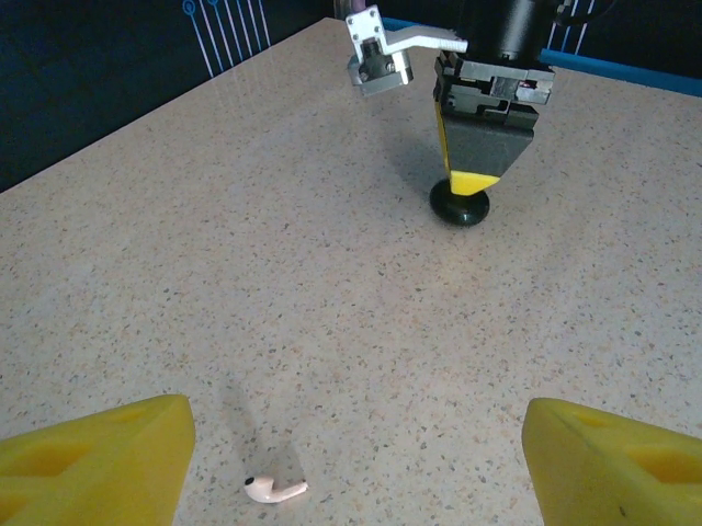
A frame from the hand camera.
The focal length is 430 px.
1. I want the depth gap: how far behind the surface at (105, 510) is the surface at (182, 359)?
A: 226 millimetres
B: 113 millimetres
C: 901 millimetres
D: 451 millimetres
A
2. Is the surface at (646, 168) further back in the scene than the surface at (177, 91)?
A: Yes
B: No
B
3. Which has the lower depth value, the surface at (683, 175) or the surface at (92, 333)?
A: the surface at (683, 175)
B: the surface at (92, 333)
B
